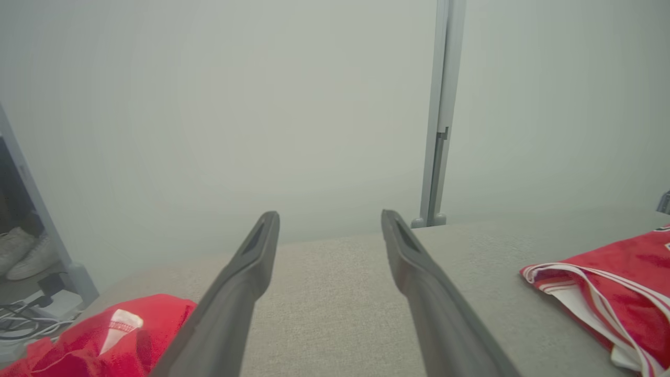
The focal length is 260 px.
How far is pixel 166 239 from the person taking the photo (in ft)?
2.18

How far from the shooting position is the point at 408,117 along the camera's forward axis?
662 mm

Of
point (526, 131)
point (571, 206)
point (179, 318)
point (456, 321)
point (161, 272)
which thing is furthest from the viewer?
point (571, 206)

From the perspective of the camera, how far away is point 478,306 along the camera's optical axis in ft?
0.91

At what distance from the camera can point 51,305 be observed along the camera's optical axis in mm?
808

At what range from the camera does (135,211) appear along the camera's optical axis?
2.044 feet

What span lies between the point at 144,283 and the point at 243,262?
16.32 inches

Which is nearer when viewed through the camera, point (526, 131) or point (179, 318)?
point (179, 318)

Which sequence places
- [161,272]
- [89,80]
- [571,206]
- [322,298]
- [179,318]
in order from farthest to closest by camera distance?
[571,206], [89,80], [161,272], [322,298], [179,318]

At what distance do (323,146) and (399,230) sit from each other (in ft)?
1.89

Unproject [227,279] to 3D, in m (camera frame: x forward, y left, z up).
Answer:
(0.072, 0.030, -0.022)

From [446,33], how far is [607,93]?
1.852 feet

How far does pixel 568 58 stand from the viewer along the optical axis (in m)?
0.67

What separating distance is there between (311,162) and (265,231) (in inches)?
22.85

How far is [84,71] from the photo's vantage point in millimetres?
499

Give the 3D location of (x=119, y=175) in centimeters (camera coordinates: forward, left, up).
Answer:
(58.7, 50.7, 6.0)

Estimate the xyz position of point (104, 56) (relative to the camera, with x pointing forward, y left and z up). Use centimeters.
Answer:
(49.7, 47.2, 29.6)

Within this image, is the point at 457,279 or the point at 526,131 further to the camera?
the point at 526,131

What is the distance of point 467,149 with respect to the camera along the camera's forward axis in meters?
0.73

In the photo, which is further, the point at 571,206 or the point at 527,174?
the point at 571,206

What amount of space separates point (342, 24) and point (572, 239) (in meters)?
0.60

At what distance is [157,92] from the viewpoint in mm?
541

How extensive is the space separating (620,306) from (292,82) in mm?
633
